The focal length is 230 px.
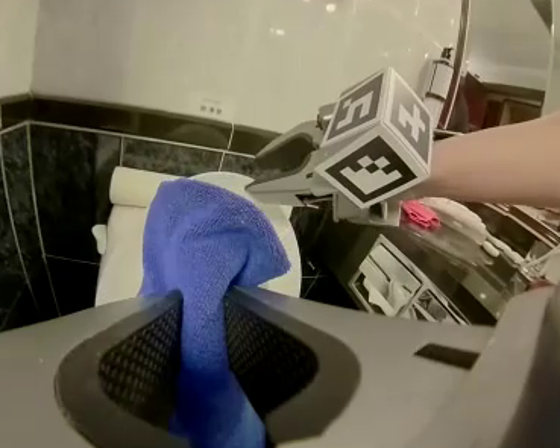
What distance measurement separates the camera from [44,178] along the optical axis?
342 mm

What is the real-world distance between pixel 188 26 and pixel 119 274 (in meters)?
0.47

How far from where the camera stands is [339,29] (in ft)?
1.43

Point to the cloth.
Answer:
(213, 242)

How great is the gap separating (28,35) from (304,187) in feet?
1.85

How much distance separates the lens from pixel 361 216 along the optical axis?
23.0cm

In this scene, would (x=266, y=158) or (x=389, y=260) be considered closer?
(x=266, y=158)

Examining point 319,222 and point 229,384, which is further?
point 319,222

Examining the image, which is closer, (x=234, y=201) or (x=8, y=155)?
(x=234, y=201)

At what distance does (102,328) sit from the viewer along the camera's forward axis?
57 millimetres

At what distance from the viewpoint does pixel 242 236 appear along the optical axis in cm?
10.5

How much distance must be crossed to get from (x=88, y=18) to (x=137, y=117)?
9.08 inches

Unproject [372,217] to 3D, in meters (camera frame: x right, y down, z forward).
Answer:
(0.093, -0.004, 0.240)

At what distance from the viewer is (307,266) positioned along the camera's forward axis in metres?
0.85

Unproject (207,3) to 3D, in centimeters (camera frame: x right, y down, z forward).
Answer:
(-10.6, -41.6, 29.9)

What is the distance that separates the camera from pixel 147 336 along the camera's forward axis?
0.228 feet

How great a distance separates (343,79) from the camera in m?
0.51

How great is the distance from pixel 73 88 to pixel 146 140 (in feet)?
0.64
